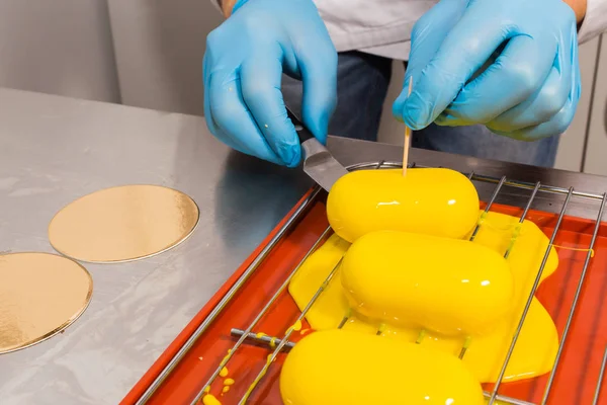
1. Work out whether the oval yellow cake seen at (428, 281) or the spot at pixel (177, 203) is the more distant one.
the spot at pixel (177, 203)
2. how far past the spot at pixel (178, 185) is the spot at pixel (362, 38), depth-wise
7.1 inches
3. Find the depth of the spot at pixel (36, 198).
30.1 inches
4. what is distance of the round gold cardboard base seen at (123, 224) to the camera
28.8 inches
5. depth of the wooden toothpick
27.0 inches
